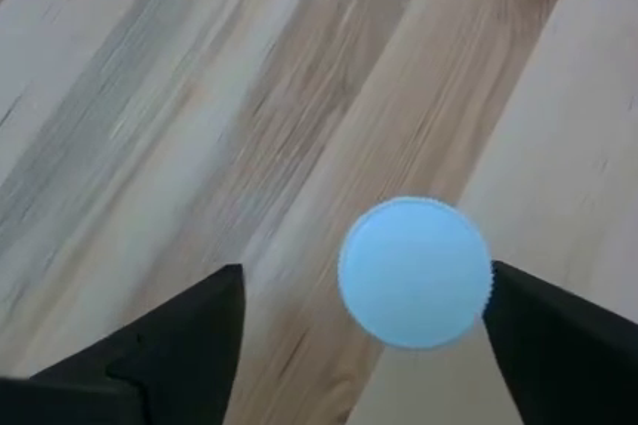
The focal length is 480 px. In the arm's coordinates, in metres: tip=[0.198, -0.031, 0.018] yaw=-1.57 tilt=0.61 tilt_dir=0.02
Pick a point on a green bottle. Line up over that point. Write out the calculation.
Green bottle: at (415, 274)
Where the gripper would land: (362, 284)
Error right in the image ≈ 0.008 m
Error up in the image ≈ 0.000 m
Image right, in the arm's axes = (cos(yaw), sin(yaw)) = (cos(-1.57), sin(-1.57)) = (0.001, -1.000)
Image up, in the arm's axes = (-sin(yaw), cos(yaw)) = (1.000, 0.001)
Move = error right * image right + error up * image up = 0.008 * (0.001, -1.000) + 0.000 * (1.000, 0.001) = (0.000, -0.008) m
Goal = tip + move = (0.198, -0.031) + (0.000, -0.008) = (0.198, -0.039) m
Length of the move = sqrt(0.000^2 + (-0.008)^2) = 0.008 m
Already lined up (within 0.02 m)? 0.008 < 0.02, so yes
